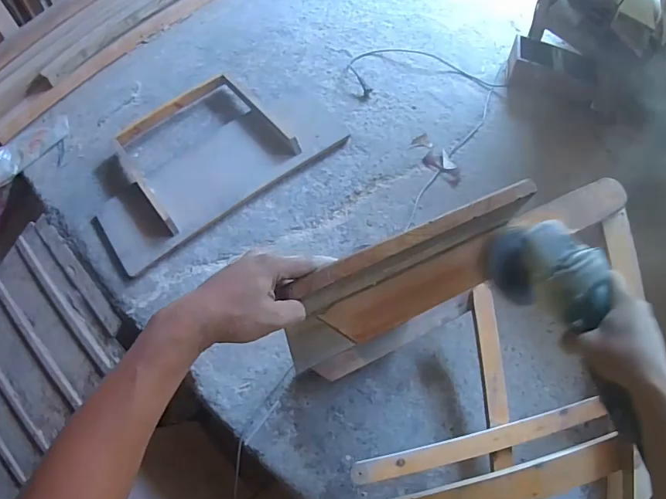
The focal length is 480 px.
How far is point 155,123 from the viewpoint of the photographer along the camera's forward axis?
154.1cm

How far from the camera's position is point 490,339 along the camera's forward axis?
106.7 cm

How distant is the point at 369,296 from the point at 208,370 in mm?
800

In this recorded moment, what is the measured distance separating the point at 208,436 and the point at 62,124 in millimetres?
1263

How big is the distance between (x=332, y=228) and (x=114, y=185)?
0.70 m

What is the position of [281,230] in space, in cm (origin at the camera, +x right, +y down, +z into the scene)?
(-14.1, -5.4, 133.0)

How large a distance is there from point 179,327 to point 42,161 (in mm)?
1570

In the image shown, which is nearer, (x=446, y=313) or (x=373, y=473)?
(x=373, y=473)

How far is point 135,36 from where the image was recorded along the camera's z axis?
178.5cm

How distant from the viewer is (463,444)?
3.125 feet

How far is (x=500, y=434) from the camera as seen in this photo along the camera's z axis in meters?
0.96

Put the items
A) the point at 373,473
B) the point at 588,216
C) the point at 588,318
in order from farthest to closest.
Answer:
the point at 373,473 → the point at 588,216 → the point at 588,318

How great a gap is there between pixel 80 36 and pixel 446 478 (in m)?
2.06

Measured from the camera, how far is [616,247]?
57.9 centimetres

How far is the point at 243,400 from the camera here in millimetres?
1124

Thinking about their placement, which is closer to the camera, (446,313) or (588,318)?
(588,318)

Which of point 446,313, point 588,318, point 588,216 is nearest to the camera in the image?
point 588,318

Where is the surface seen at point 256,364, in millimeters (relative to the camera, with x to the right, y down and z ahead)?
(-191, 286, 1167)

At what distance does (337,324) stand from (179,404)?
100.9cm

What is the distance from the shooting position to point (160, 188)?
1.38 m

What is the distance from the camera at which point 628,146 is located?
4.881 ft

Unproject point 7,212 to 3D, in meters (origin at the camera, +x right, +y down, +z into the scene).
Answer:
(-1.345, -0.203, 1.680)
